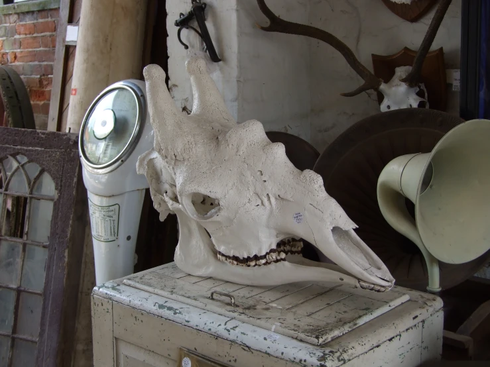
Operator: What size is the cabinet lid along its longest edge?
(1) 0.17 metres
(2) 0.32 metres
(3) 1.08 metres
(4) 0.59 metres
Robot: (4)
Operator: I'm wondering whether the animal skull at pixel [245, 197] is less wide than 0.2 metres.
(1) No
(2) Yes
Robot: (1)
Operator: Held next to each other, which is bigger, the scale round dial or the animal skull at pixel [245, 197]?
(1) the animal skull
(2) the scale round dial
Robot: (1)
